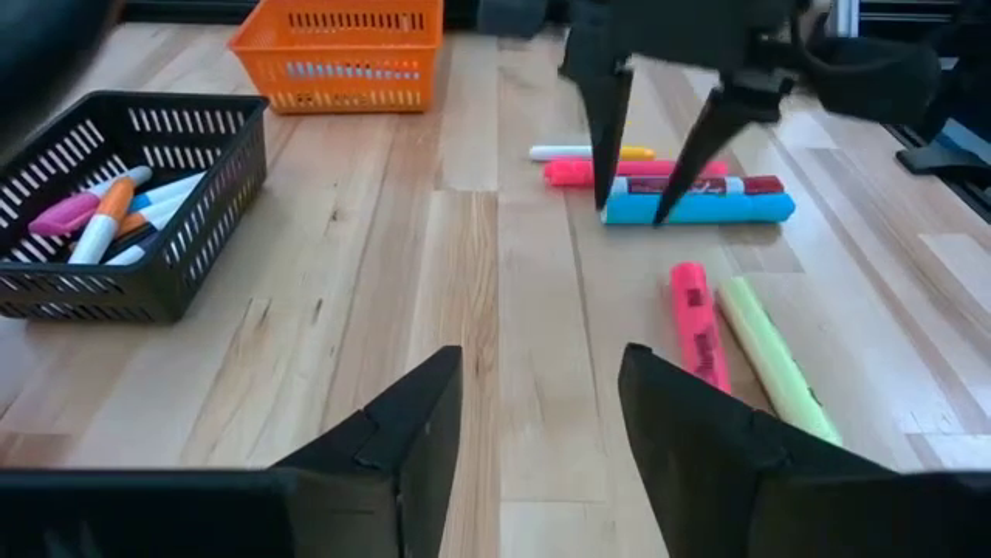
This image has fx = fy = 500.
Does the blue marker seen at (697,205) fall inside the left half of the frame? no
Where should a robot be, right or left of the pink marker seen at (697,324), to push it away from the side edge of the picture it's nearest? right
